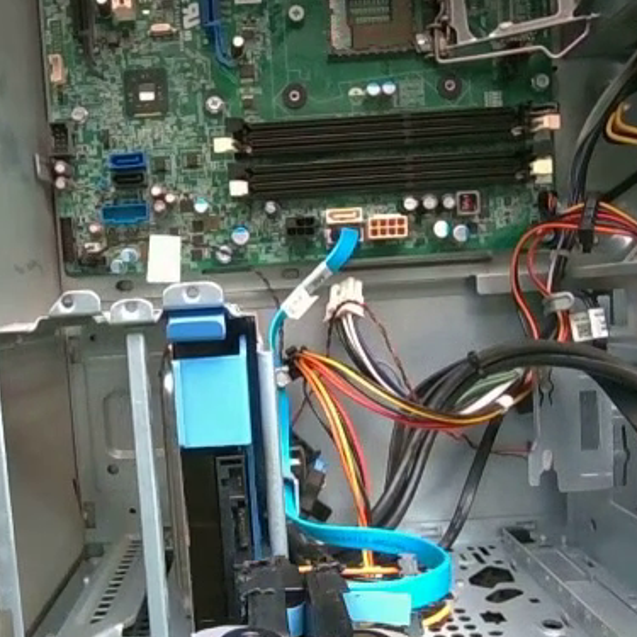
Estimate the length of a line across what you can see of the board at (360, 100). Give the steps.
Actual span: about 24.7 cm
Opposite edges: (50, 105), (550, 97)
Span in the image = sqrt((550 - 50)^2 + (105 - 97)^2) = 500 px
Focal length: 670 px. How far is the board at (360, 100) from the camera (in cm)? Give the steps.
Distance = focal length * actual span / span in the image = 670 * 24.7 / 500 = 33.1 cm
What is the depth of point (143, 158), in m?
0.325
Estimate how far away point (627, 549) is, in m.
0.291
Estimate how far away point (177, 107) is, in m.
0.332
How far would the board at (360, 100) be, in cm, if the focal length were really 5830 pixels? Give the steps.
Distance = focal length * actual span / span in the image = 5830 * 24.7 / 500 = 288.0 cm
